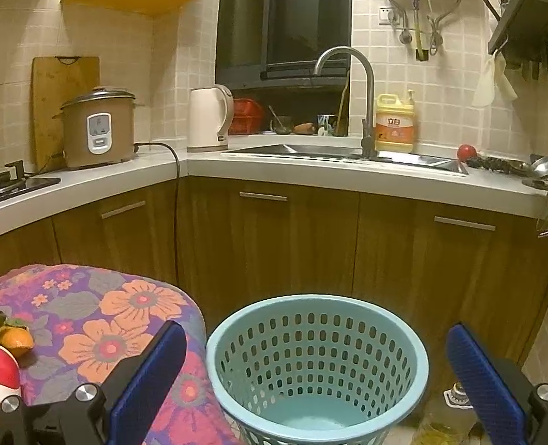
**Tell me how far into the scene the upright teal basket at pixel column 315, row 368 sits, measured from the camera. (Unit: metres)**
0.50

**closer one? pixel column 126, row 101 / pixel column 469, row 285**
pixel column 469, row 285

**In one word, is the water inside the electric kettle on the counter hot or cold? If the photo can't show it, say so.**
Unknown

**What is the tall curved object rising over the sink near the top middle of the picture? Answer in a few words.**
A faucet

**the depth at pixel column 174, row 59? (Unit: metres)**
1.28

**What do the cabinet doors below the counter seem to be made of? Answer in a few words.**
Wood or wood-look panels

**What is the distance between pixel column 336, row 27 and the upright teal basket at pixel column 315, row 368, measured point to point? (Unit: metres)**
1.33

